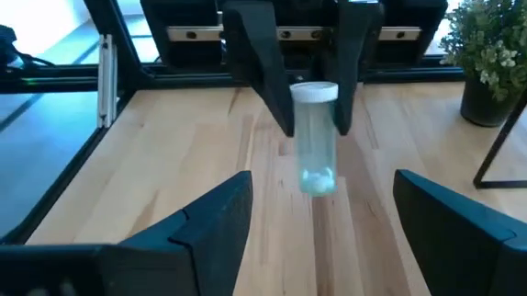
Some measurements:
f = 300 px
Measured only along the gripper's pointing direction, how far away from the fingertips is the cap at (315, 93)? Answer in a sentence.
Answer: Projected onto the approach axis, the distance from the fingertips to the cap at (315, 93) comes to 2.3 in.
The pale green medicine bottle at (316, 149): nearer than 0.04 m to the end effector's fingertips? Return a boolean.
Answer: False
